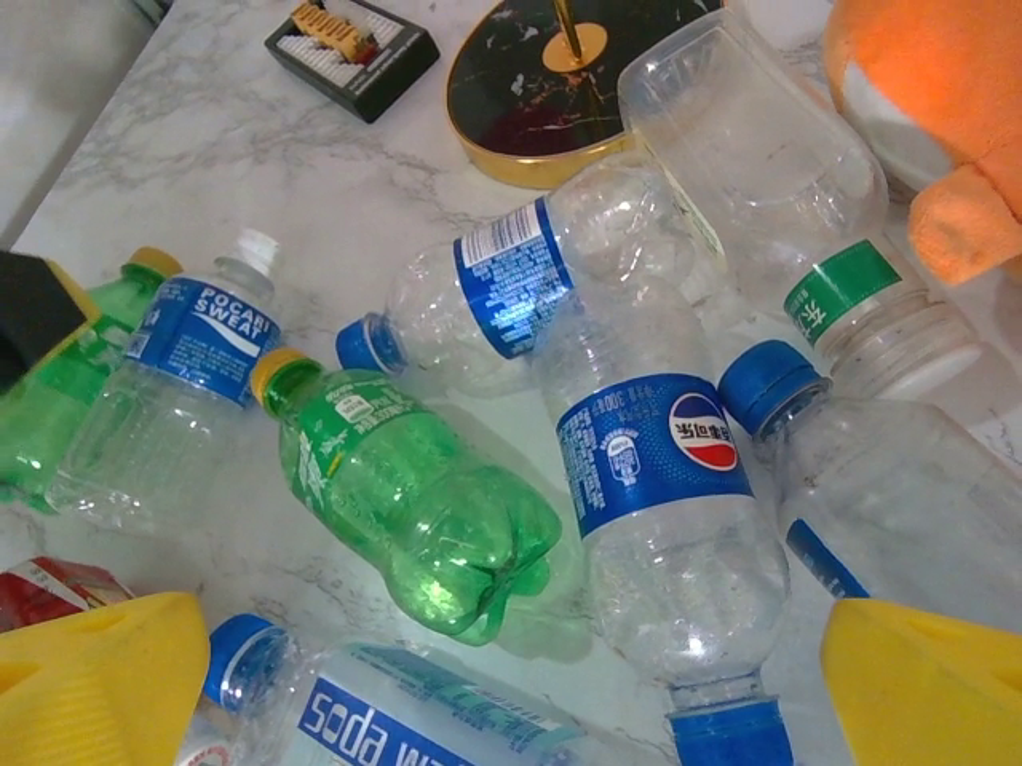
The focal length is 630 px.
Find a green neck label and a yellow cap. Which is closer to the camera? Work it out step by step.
Green neck label: at (853, 275), depth ≈ 20.3 cm
Yellow cap: at (285, 355), depth ≈ 28.3 cm
Compare the depths: 20.3 < 28.3
Answer: green neck label
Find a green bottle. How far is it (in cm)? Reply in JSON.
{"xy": [455, 533], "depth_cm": 20.0}
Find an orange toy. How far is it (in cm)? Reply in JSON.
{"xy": [923, 72], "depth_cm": 19.6}
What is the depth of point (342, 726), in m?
0.19
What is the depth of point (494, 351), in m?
0.26
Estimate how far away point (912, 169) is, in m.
0.21
